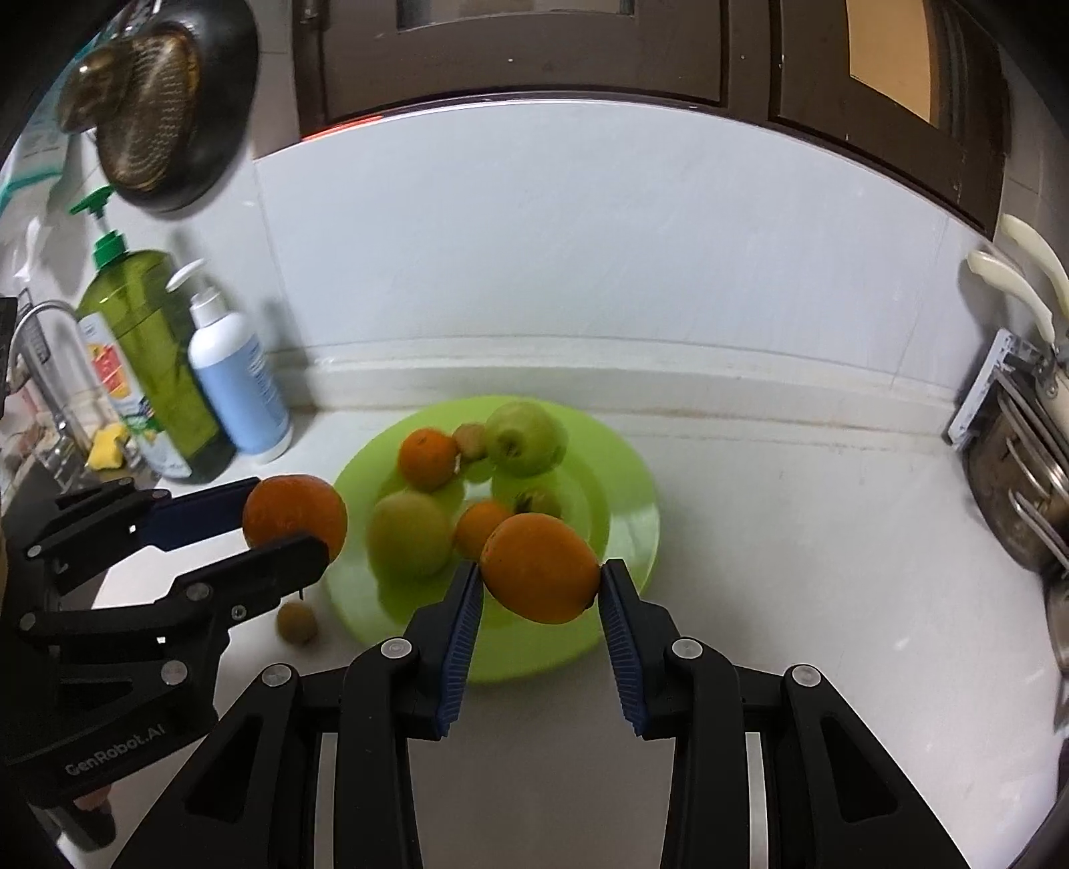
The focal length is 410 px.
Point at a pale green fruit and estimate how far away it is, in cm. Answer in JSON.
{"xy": [409, 540], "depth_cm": 21.3}
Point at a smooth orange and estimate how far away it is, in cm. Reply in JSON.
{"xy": [540, 567], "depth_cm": 10.9}
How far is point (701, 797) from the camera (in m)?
0.04
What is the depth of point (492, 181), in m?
0.24
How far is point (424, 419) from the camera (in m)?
0.32
